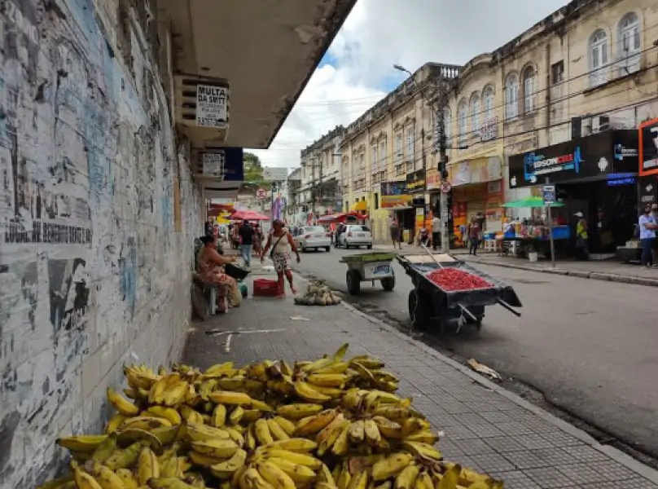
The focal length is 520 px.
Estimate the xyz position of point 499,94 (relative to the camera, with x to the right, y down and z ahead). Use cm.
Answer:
(824, -726, 2497)

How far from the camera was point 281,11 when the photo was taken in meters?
5.46

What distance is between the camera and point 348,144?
161 feet

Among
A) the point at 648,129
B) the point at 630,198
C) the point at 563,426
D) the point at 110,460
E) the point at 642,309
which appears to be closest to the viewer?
the point at 110,460

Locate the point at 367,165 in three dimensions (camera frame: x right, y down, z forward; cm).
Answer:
(327, -671, 4369)

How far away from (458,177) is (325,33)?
71.0 feet

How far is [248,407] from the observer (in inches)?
101

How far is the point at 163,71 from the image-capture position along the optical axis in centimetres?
540

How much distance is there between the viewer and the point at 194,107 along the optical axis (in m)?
6.99

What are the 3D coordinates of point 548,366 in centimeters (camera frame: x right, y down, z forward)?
(257, 143, 606)

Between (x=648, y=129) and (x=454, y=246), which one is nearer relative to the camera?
(x=648, y=129)

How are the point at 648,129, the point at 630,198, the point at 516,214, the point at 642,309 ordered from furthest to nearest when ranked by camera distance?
1. the point at 516,214
2. the point at 630,198
3. the point at 648,129
4. the point at 642,309

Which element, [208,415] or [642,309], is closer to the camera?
[208,415]

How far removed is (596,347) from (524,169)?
1563 centimetres

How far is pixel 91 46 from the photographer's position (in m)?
2.25

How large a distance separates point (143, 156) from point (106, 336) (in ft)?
5.21

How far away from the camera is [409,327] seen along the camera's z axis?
28.8 feet

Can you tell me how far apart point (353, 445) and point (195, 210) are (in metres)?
10.9

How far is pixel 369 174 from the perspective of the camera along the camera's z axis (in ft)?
142

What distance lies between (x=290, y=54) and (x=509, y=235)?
1677 cm

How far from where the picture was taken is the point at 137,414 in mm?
2346

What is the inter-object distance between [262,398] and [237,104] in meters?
7.63

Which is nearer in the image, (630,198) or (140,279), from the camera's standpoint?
(140,279)
